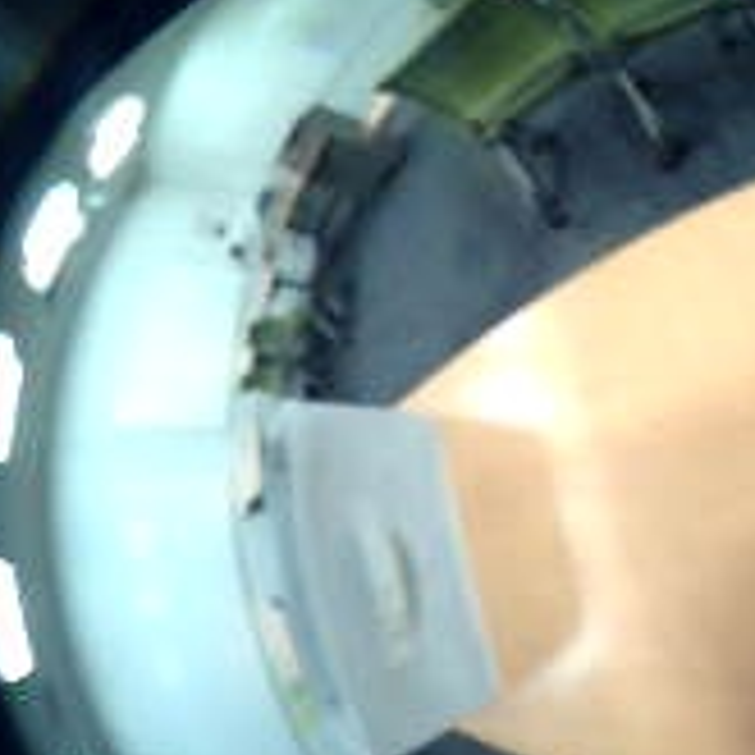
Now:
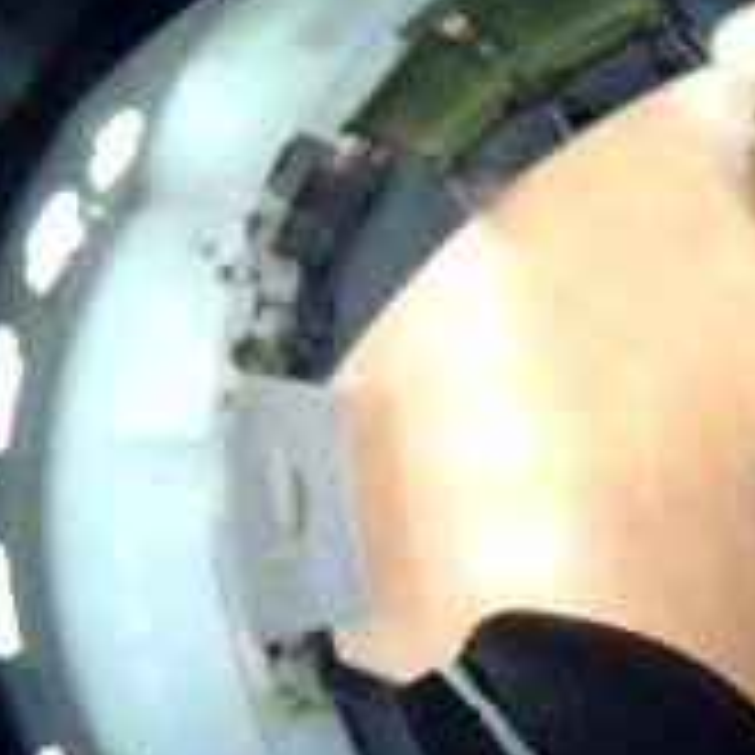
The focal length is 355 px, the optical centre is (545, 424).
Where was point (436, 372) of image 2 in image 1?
[689, 463]
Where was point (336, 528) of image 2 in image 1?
[471, 614]
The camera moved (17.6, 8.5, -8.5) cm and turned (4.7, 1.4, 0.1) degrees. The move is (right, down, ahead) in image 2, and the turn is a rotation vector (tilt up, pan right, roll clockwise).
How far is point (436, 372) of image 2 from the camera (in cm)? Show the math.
Match in image 1: (689, 463)
Lens distortion: small
Without the rotation = (689, 463) rotated by (-4.7, -1.4, -0.1) degrees = (681, 492)
Shift in x = 681 - 436 = 245 px
Pixels from centre = 681 - 545 = 136 px
Depth = (focal length × move right - pixels from centre × move ahead) / shift = (355 × 17.6 - 136 × (-8.5)) / 245 = (6248 - (-1156)) / 245 = 7404 / 245 = 30.2 cm
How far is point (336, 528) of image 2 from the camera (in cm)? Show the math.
Match in image 1: (471, 614)
Lens distortion: too large to triangulate
Depth by eye ≈ 38.6 cm
